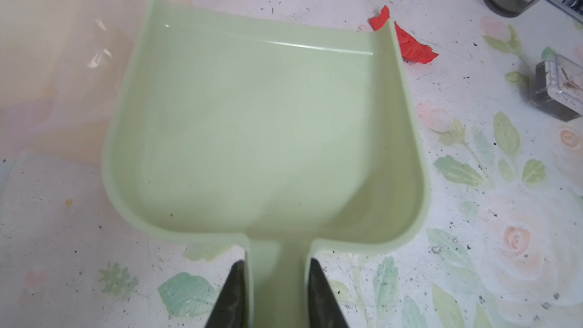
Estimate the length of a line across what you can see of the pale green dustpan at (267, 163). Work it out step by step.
Real span ~ 12.4 cm
Opposite edges: (247, 322), (285, 22)
Span in pixels = sqrt((285 - 247)**2 + (322 - 22)**2) = 302 px
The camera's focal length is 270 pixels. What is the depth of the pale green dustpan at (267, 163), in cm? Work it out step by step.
Distance = focal length * real span / span in pixels = 270 * 12.4 / 302 = 11.1 cm
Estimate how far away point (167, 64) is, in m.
0.129
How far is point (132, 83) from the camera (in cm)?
11.1
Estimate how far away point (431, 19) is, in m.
0.383
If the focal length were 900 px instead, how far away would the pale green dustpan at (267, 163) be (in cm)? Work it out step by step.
Distance = focal length * real span / span in pixels = 900 * 12.4 / 302 = 37.0 cm
